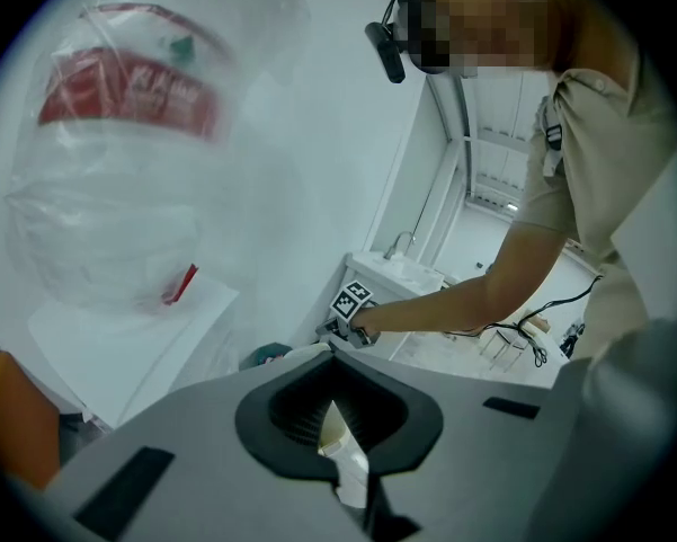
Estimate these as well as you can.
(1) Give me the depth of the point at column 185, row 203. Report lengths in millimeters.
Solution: 324 mm.
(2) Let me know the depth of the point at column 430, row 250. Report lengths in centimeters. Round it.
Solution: It's 328 cm away.
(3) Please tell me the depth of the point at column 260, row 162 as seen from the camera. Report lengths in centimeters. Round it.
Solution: About 42 cm from the camera.
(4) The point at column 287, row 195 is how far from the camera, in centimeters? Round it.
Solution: It's about 54 cm away.
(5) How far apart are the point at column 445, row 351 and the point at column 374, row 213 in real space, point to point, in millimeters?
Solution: I get 1944 mm.
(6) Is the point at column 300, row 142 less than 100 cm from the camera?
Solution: yes
